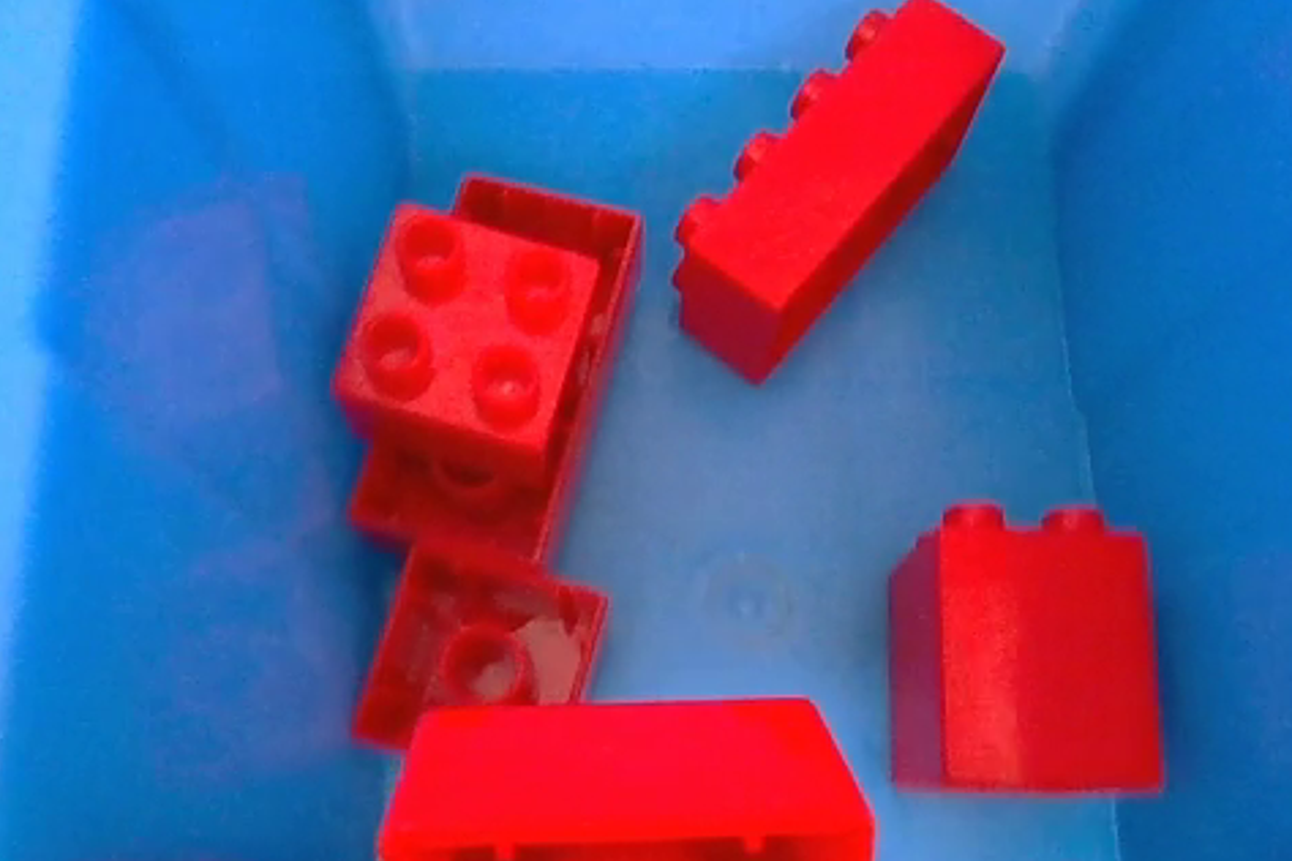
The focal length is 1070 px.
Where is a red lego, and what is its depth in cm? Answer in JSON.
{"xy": [819, 194], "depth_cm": 17.0}
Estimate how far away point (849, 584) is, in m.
0.190
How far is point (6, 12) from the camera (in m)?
0.087
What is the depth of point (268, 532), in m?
0.129
